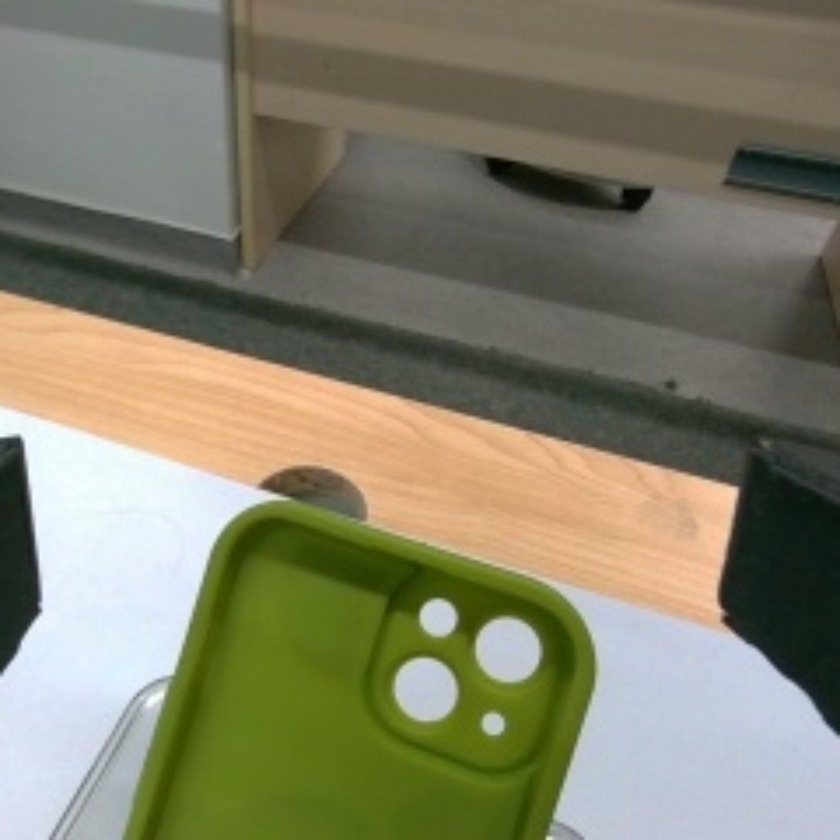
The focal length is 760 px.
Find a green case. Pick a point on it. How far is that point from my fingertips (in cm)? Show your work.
Where the fingertips would meet: pixel (369, 463), depth ≈ 11.2 cm
Green case: pixel (309, 750), depth ≈ 15.2 cm
Forward = object depth - fingertip depth = 15.2 - 11.2 = 4.0 cm
Right of the fingertips ≈ -0.9 cm
Down from the fingertips ≈ 6.0 cm
Straight-line distance = √(forward² + right² + down²) = √(4.0² + (-0.9)² + 6.0²) = 7.3 cm
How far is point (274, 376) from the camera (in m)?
0.385
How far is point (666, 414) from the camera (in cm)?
130.0
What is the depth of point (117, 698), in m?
0.237
